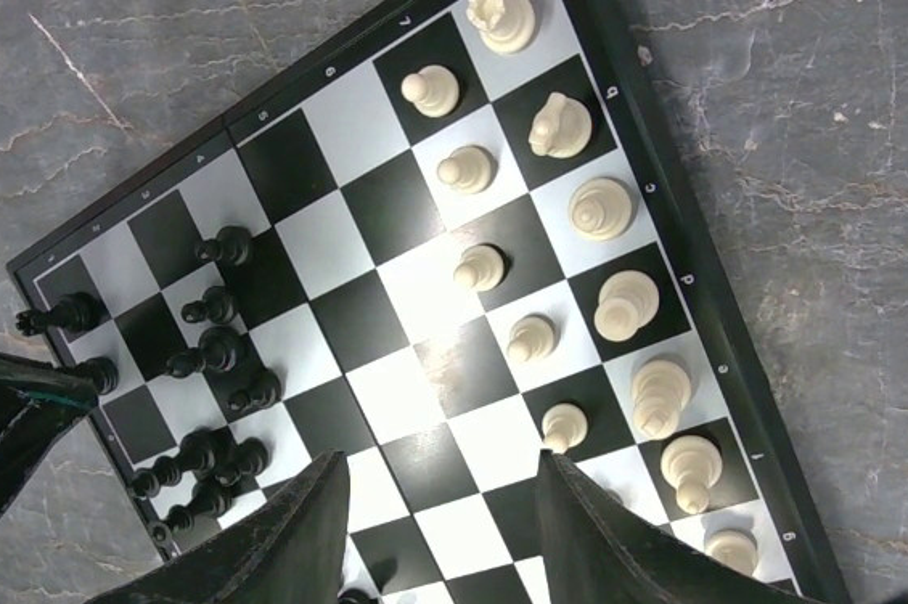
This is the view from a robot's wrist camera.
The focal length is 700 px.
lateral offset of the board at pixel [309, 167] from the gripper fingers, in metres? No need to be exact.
0.05 left
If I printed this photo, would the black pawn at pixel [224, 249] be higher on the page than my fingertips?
yes
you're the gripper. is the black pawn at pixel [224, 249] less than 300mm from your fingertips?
yes
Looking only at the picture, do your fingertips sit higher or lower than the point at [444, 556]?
higher
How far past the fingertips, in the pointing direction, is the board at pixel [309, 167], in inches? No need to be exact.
6
